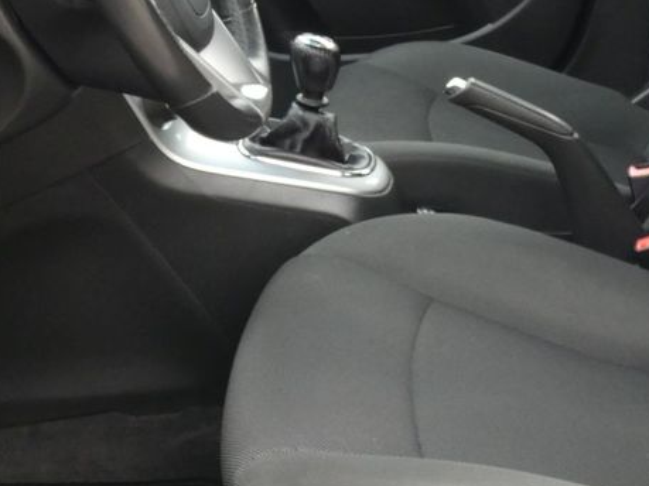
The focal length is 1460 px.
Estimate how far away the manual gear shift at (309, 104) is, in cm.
154.4
